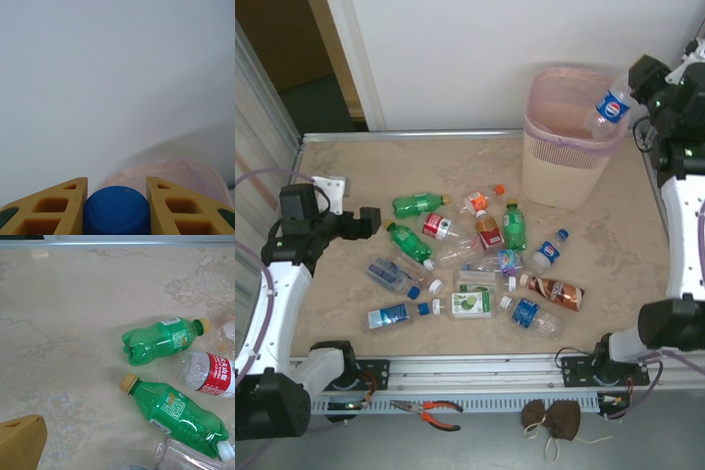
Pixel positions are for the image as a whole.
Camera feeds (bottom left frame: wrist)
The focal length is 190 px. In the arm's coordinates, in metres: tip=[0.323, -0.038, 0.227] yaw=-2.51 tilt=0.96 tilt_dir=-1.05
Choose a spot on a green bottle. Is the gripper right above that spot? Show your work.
Green bottle: at (178, 413)
Going straight down, the gripper lands at: (117, 442)
Gap right in the picture: about 0.076 m
Gap up in the picture: about 0.033 m
Picture right, in the arm's axes = (cos(yaw), sin(yaw)) = (cos(-2.51), sin(-2.51)) = (-0.807, -0.590)
Picture up, in the arm's axes = (-sin(yaw), cos(yaw)) = (0.590, -0.807)
Move = gap right * picture right + gap up * picture up = 0.076 * (-0.807, -0.590) + 0.033 * (0.590, -0.807) = (-0.042, -0.071) m
Goal = tip + move = (0.323, -0.038) + (-0.042, -0.071) = (0.281, -0.109) m
Length of the move = sqrt((-0.042)^2 + (-0.071)^2) = 0.082 m
Lined up (within 0.02 m)? 0.082 >= 0.02, so no
